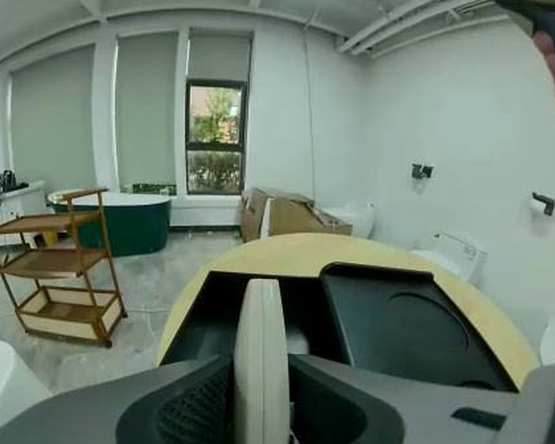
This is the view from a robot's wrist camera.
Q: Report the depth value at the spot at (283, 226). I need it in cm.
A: 159.6 cm.
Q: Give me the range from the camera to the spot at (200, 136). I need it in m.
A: 2.712 m.
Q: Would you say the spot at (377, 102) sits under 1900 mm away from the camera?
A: No.
